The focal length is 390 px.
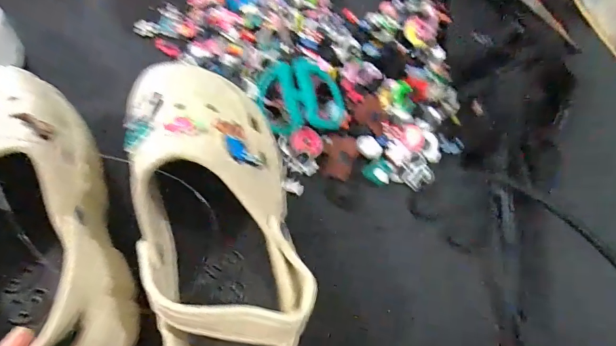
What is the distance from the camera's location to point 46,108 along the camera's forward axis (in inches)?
12.21

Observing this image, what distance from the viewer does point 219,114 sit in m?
0.295

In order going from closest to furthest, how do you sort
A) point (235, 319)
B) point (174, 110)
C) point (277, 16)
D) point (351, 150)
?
point (235, 319) < point (174, 110) < point (351, 150) < point (277, 16)

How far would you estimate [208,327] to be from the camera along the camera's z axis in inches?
9.65

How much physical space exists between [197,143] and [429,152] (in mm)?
239

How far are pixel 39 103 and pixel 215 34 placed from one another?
20.8 cm

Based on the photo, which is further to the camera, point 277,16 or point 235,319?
point 277,16

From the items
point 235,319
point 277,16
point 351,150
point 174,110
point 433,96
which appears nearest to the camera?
point 235,319

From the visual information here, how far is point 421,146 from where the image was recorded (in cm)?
39.5

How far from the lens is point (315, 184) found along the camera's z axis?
0.375 meters

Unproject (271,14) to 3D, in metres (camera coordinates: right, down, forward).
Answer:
(-0.045, -0.193, 0.472)

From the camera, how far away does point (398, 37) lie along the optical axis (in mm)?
446

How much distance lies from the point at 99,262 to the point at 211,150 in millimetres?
103

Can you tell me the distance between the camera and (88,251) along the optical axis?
0.248 m

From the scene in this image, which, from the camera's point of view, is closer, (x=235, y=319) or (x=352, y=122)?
(x=235, y=319)

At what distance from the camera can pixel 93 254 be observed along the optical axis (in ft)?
0.825

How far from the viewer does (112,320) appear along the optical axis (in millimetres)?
253

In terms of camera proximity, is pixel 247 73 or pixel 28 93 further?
pixel 247 73

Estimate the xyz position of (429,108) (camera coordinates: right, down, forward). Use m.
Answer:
(0.130, -0.069, 0.414)

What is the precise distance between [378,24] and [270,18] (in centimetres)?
12.9

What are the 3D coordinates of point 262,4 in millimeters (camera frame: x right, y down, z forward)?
(-58, -212, 488)

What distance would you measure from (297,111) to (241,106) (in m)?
0.075

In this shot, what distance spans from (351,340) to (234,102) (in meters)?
0.242
